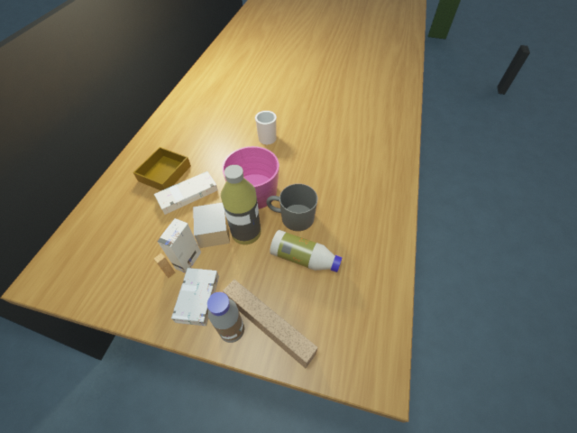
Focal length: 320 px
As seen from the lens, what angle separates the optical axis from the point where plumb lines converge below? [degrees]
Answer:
36°
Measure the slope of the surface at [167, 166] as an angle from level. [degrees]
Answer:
0°
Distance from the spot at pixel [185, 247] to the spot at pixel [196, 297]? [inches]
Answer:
4 inches
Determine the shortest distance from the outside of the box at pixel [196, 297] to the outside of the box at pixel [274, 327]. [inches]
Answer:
1 inch
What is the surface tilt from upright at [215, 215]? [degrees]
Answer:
90°
